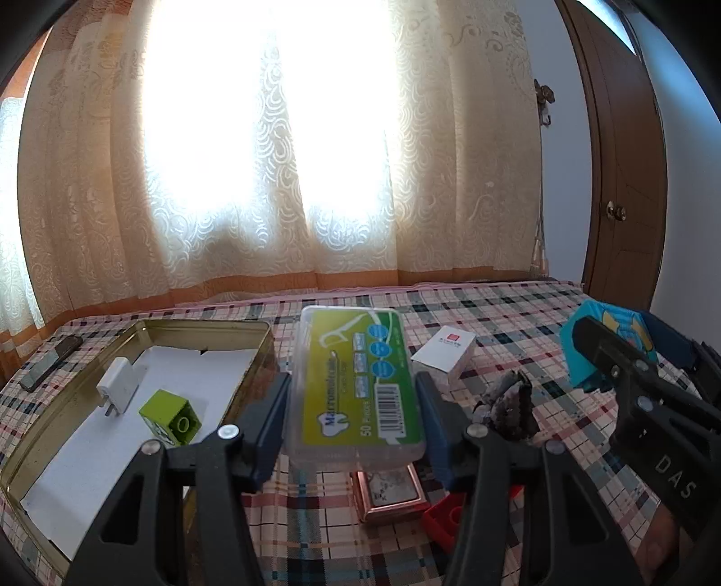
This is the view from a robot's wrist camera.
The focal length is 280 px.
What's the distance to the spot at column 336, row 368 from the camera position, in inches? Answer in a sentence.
The camera sees the spot at column 336, row 368 at a depth of 4.3 in.
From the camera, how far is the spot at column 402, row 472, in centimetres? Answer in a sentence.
Seen from the camera, the spot at column 402, row 472 lies at a depth of 15.0 cm.
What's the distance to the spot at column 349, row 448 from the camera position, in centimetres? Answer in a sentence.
From the lens, the spot at column 349, row 448 is about 8.6 cm away.
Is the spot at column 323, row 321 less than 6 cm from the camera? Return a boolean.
false
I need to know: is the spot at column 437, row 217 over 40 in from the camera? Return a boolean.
false
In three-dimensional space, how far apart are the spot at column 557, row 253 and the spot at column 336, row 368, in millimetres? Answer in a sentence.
The estimated distance from the spot at column 336, row 368 to the spot at column 557, row 253 is 735 mm.
